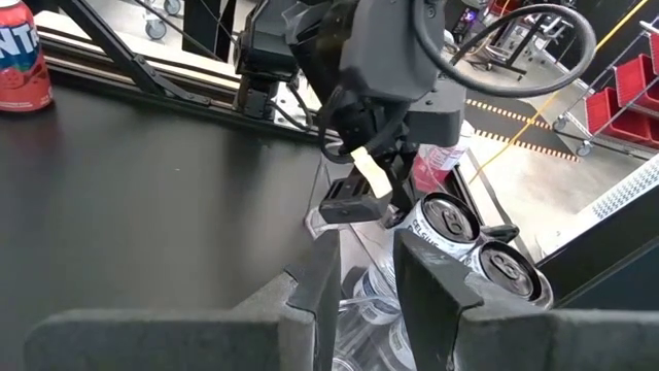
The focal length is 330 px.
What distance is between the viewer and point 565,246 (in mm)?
1748

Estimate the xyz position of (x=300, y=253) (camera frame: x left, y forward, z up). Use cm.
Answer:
(4.1, 39.8, -7.8)

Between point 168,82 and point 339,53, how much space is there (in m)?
0.375

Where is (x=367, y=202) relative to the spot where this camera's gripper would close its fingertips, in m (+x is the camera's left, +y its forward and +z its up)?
(-0.013, 0.132, 0.008)

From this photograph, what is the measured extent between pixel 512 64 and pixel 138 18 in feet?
13.744

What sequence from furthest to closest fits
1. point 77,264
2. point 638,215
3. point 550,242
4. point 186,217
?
point 550,242 > point 638,215 > point 186,217 > point 77,264

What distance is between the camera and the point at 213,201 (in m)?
0.404

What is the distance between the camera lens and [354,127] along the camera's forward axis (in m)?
0.271

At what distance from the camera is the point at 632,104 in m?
3.055

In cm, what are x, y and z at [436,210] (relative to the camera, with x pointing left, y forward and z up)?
(-7.9, 25.9, -1.8)

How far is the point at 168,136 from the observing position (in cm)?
45.0

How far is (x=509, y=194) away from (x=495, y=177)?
164mm

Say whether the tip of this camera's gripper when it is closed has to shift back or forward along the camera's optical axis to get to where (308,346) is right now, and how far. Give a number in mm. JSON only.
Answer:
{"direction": "back", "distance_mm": 55}

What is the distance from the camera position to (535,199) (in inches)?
97.10

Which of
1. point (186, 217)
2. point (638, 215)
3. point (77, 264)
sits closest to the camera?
point (77, 264)

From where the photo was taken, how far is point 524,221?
221.7cm

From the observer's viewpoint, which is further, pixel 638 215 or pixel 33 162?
pixel 638 215

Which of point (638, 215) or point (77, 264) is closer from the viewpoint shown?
point (77, 264)

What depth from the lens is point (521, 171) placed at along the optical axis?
2.687 metres

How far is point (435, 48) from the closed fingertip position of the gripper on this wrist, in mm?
134

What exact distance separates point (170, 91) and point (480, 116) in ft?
10.374

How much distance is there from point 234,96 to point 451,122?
384mm

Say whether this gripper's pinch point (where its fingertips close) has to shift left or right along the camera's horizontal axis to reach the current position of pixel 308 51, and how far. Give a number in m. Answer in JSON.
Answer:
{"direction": "left", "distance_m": 0.030}

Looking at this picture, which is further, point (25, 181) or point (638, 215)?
point (638, 215)

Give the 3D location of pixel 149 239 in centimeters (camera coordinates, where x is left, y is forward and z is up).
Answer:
(19.1, 34.4, -5.4)

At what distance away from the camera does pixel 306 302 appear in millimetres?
61

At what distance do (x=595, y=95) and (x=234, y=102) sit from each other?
4.242 metres
